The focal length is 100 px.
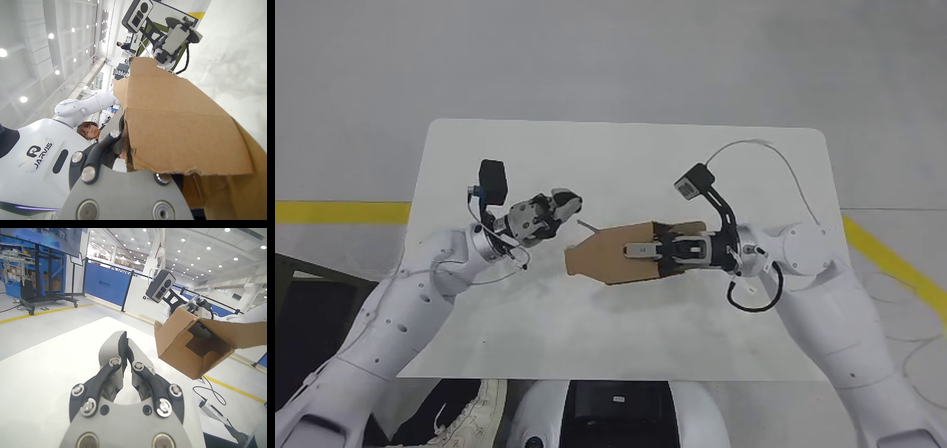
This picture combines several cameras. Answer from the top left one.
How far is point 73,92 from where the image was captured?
599.0 cm

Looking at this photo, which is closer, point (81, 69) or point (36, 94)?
point (36, 94)

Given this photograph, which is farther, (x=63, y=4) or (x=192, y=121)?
(x=63, y=4)

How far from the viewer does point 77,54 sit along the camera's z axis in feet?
19.677

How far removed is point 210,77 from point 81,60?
25.169ft

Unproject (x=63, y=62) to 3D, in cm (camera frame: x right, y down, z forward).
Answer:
(-355.4, -232.2, 515.2)

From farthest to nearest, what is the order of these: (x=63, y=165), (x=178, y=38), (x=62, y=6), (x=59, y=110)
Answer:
(x=62, y=6) → (x=59, y=110) → (x=63, y=165) → (x=178, y=38)

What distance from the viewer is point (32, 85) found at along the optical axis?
3.930 meters

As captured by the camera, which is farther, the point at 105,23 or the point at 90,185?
the point at 105,23

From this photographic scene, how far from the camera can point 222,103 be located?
24.9 cm

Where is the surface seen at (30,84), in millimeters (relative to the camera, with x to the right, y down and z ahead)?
(-4130, -840, 3842)

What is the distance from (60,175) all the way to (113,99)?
376 mm

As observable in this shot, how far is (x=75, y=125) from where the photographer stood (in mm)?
499

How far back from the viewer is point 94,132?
1.009 meters

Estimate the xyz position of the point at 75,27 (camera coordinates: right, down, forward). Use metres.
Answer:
(-2.982, -4.275, 5.105)

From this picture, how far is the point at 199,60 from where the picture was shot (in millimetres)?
365

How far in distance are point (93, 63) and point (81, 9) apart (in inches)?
122.64

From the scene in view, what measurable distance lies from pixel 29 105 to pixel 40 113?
21.39 inches

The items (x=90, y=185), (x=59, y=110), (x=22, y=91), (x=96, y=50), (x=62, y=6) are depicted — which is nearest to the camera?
(x=90, y=185)

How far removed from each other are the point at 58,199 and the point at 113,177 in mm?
355

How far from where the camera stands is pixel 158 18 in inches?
47.45

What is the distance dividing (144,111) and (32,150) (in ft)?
1.184

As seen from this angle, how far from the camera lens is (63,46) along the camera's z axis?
15.820 ft
